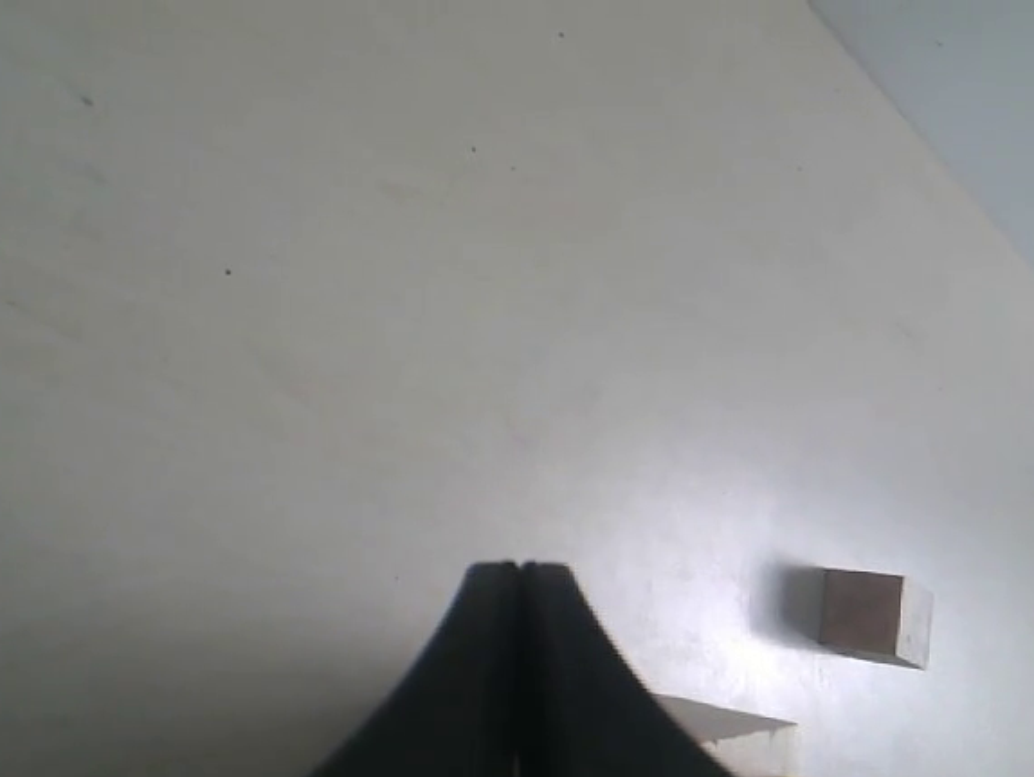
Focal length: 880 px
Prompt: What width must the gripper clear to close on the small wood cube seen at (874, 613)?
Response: 57 millimetres

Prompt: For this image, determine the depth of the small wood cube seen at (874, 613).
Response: 440 millimetres

